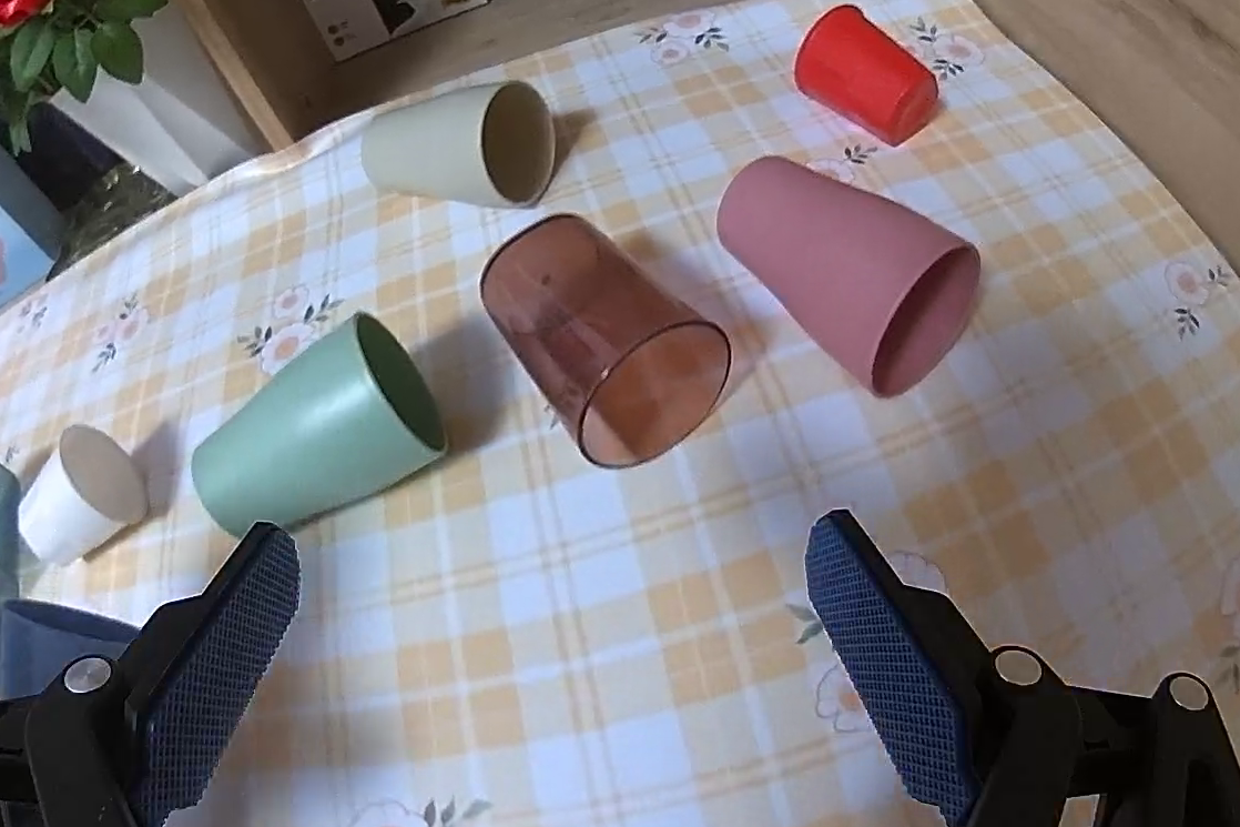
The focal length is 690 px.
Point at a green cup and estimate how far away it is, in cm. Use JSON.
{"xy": [344, 420], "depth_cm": 25.6}
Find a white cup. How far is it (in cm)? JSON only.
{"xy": [85, 495], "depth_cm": 29.3}
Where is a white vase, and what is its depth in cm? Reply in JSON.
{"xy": [178, 124], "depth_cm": 45.9}
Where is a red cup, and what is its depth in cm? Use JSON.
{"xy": [855, 70], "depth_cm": 32.1}
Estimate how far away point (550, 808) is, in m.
0.20
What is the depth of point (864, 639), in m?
0.09
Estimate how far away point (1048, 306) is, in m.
0.26
